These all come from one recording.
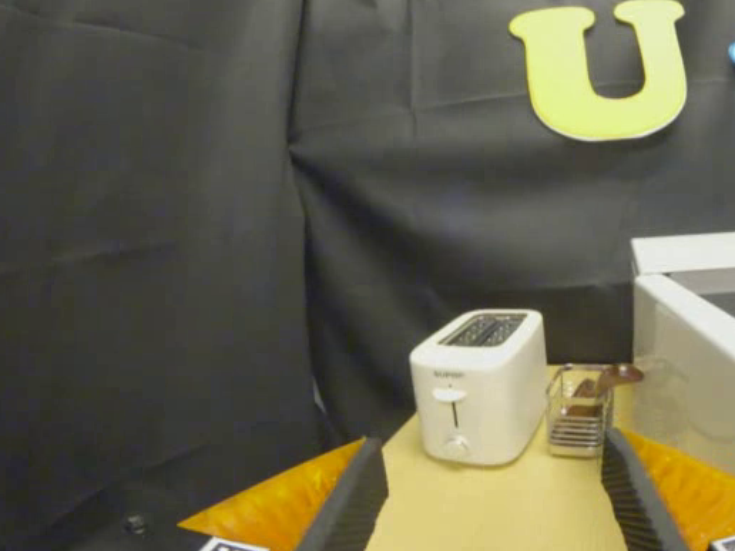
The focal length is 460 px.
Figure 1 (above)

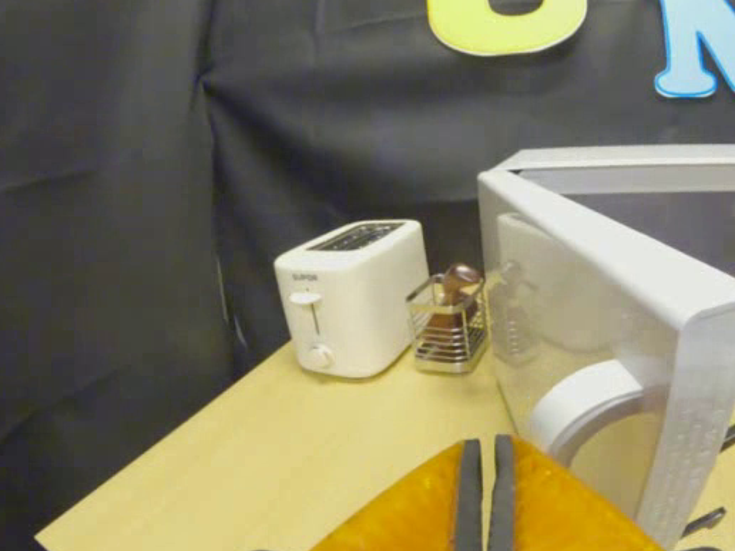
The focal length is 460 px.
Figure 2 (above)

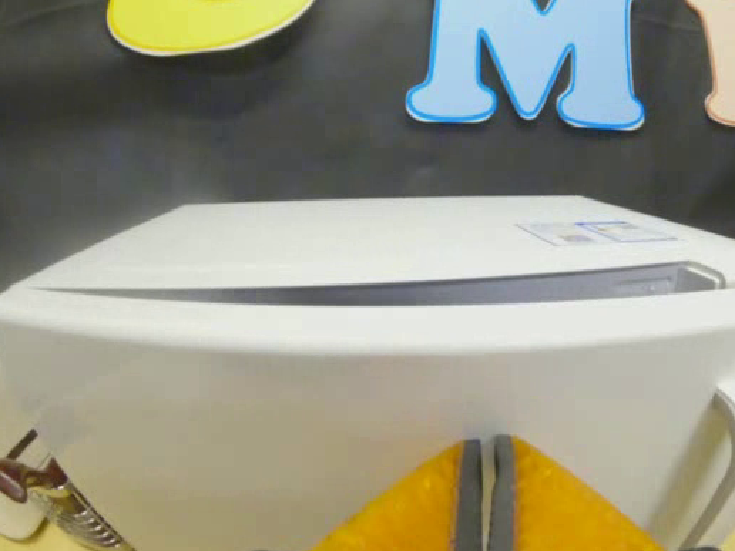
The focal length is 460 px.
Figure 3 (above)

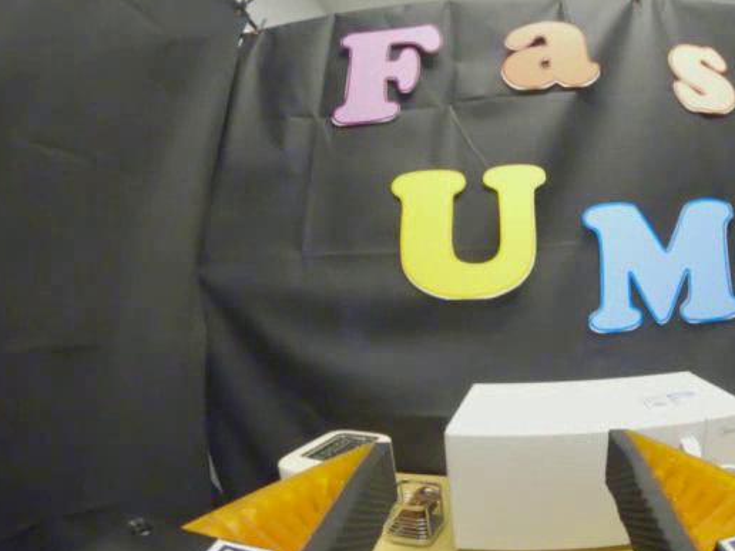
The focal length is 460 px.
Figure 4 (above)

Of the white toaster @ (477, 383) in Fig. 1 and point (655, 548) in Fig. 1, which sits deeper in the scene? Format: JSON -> {"result": "white toaster @ (477, 383) in Fig. 1"}
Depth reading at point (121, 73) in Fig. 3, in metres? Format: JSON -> {"result_m": 0.461}
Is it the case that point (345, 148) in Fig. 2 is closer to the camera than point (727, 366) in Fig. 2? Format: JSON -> {"result": false}
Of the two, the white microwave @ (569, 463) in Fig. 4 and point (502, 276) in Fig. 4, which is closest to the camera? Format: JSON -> {"result": "white microwave @ (569, 463) in Fig. 4"}
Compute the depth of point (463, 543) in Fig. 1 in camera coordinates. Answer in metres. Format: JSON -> {"result_m": 0.394}
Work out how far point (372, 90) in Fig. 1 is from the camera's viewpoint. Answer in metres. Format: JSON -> {"result_m": 0.888}
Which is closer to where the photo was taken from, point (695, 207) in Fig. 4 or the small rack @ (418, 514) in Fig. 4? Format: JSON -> {"result": "small rack @ (418, 514) in Fig. 4"}
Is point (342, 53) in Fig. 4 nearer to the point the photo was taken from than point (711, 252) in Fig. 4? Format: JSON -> {"result": false}
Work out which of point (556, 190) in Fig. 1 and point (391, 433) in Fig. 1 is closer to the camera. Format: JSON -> {"result": "point (556, 190) in Fig. 1"}
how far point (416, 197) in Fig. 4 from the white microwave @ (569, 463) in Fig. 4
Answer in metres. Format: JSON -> {"result_m": 0.736}
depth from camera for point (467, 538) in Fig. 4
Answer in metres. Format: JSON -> {"result_m": 0.583}
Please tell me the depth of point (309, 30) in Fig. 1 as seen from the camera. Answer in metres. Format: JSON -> {"result_m": 0.947}
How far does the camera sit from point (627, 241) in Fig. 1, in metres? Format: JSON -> {"result_m": 0.708}
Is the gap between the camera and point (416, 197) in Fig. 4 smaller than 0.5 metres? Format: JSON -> {"result": false}
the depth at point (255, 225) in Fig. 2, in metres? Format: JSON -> {"result_m": 0.980}
